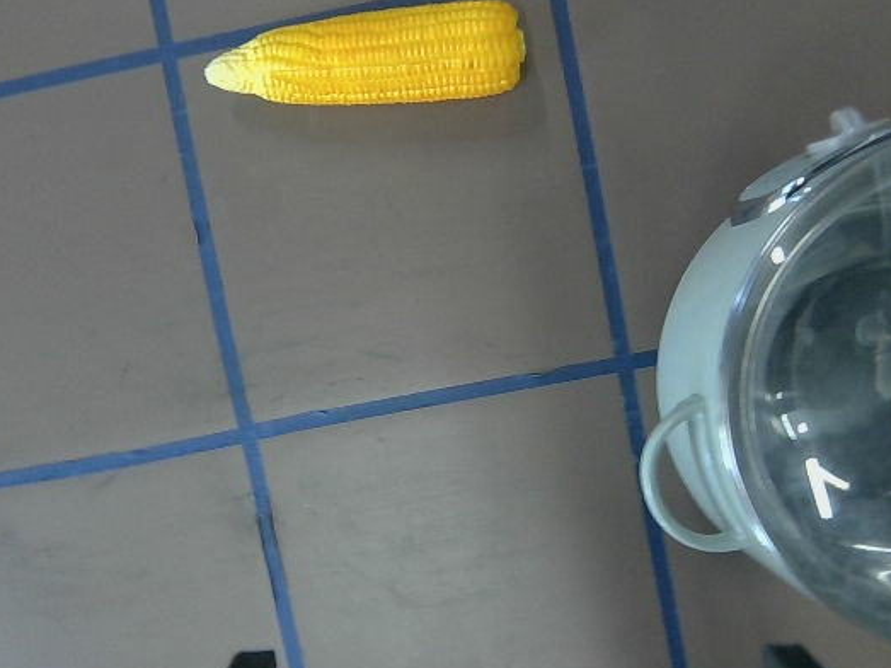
If a crop mistakenly cut the lid out of the photo, which half was kept, left or right?
(A) right
(B) left
-> B
To place a cup beside the corn on the side away from the lid, should it go right or left of the corn in the image?
(A) left
(B) right
-> A
If detections are sorted by top-left-origin y in ascending order, which comes first, the lid or the corn?
(A) the corn
(B) the lid
-> A
